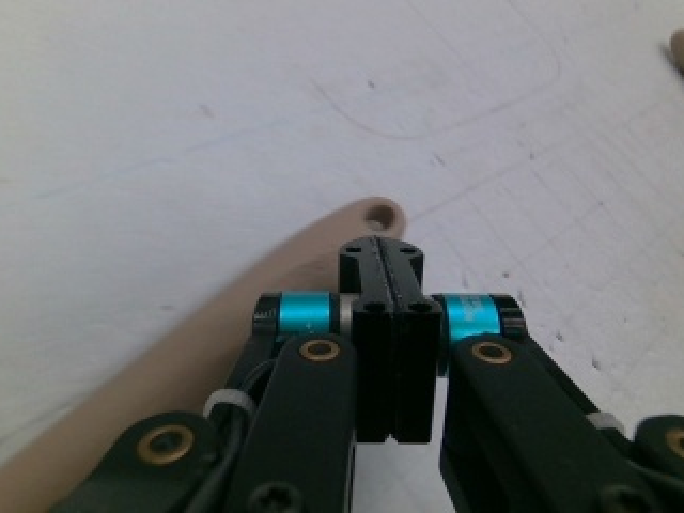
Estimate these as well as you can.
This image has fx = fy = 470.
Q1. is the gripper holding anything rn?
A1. No, the jaws look closed with nothing visible between them.

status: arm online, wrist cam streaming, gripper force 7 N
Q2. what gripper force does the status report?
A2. 7 N

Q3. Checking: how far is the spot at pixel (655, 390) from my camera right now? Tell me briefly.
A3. Roughly 15.0 centimetres from the viewpoint.

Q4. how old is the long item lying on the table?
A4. can't tell from the photo

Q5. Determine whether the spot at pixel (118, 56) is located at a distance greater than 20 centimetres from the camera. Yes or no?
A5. No.

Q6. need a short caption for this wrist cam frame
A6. Gripper above a tan handle on a white surface

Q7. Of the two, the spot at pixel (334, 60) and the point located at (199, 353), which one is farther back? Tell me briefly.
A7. the spot at pixel (334, 60)

